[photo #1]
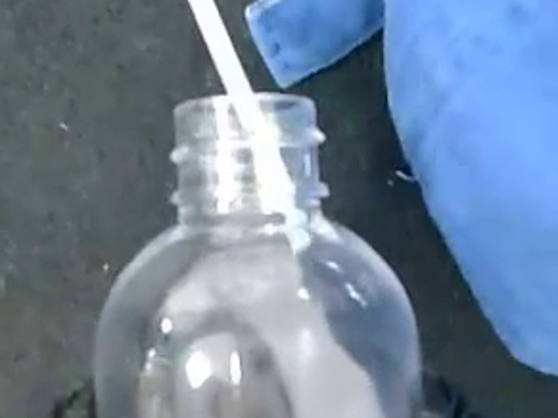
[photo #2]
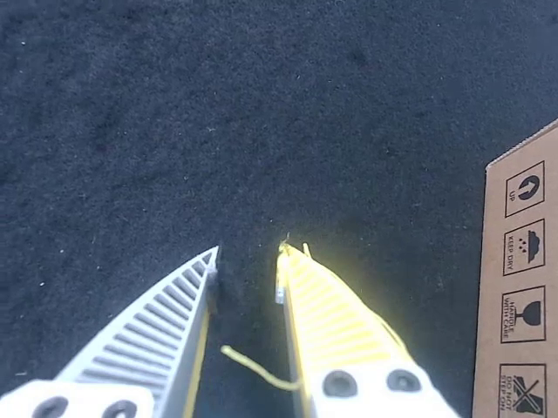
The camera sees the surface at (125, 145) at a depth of 7 inches.
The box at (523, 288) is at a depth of 7 inches.
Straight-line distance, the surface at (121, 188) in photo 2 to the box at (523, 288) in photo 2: 7 inches.
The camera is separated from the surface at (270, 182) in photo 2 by 8 inches.
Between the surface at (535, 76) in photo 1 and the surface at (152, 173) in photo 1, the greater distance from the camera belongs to the surface at (152, 173) in photo 1.
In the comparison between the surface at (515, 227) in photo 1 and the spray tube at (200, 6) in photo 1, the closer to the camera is the surface at (515, 227) in photo 1.
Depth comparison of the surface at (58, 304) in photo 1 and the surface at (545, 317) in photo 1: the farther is the surface at (58, 304) in photo 1.
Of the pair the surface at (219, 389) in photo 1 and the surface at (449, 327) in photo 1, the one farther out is the surface at (449, 327) in photo 1.
